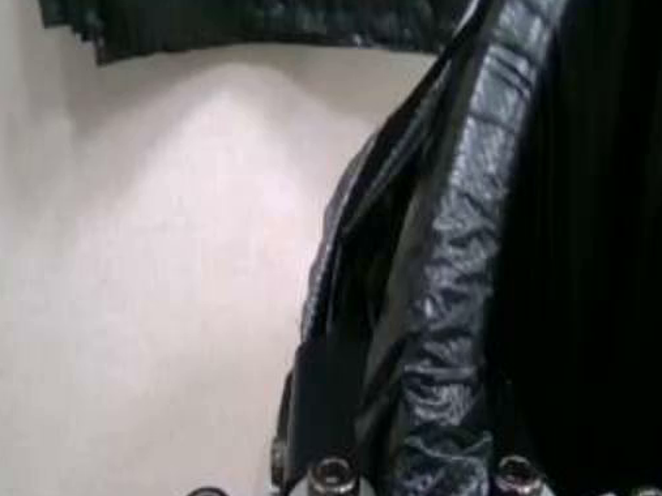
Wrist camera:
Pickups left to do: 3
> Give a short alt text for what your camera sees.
Shiny black material against a pale surface
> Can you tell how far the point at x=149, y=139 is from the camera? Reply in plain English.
The distance between the camera and the point at x=149, y=139 comes out to 15.1 inches.
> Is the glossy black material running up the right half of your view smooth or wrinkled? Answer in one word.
Wrinkled
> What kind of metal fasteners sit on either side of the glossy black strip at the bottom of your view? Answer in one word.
Bolts
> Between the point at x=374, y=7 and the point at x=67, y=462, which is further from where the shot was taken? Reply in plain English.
As for the point at x=67, y=462 and the point at x=374, y=7, the farther away is the point at x=67, y=462.
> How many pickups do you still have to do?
3 pickups
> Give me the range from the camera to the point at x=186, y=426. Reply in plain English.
In this image, the depth of the point at x=186, y=426 is roughly 17.7 inches.
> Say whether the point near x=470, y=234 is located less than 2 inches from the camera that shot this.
No
